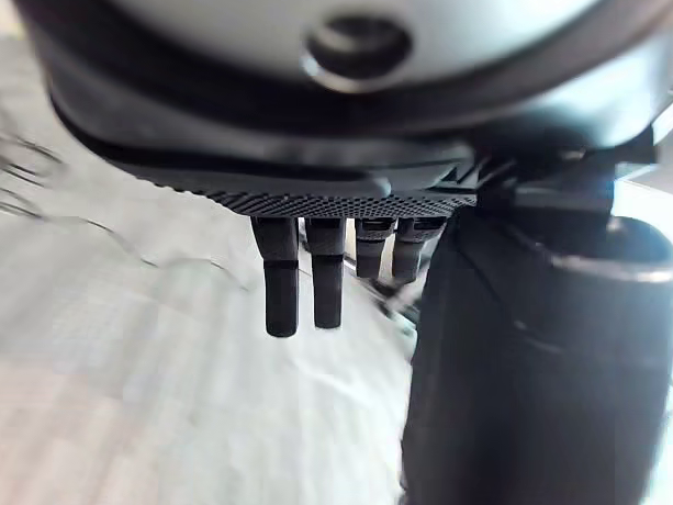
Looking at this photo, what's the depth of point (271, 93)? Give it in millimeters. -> 50 millimeters
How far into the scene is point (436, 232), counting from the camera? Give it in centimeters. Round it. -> 12 centimeters
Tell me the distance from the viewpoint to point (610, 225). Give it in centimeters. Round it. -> 5 centimeters
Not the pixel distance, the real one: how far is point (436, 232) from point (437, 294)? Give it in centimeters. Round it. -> 6 centimeters
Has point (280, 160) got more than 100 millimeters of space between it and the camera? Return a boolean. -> False
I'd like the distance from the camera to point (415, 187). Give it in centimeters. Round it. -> 6 centimeters
